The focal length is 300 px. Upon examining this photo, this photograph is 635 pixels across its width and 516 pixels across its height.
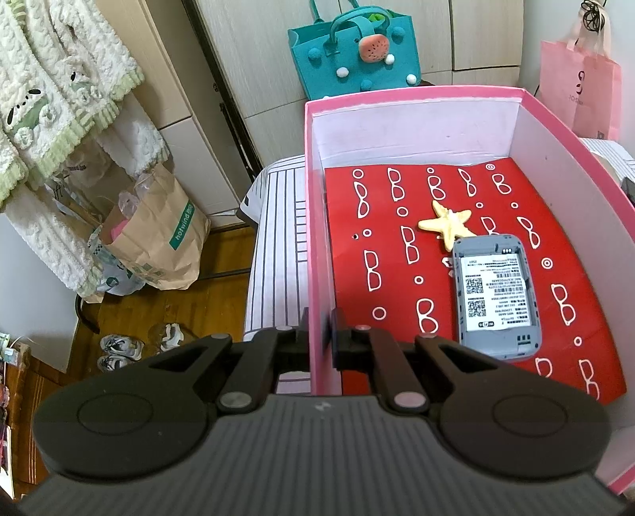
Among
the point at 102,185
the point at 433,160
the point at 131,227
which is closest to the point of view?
the point at 433,160

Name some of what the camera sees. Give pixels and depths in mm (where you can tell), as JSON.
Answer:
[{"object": "pink box", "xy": [318, 222]}, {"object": "cream starfish", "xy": [447, 224], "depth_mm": 226}]

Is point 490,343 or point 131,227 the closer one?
point 490,343

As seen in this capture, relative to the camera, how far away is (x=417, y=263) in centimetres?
22.1

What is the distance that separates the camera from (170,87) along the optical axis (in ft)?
2.495

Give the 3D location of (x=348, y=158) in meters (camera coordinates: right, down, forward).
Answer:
(0.026, -0.081, 0.266)

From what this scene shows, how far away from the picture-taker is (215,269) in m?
1.109

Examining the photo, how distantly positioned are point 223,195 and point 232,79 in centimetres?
51.9

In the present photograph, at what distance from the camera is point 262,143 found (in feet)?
2.914

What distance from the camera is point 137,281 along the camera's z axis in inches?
36.12

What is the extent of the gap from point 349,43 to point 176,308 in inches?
41.57

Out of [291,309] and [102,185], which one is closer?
[291,309]

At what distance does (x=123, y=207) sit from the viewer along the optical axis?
0.793 metres

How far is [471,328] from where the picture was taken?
173 millimetres

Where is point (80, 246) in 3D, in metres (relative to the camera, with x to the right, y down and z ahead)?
(-0.594, -0.001, 0.562)

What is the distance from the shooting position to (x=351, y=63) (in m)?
0.586

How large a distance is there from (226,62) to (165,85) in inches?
10.03

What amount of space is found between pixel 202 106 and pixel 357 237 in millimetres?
923
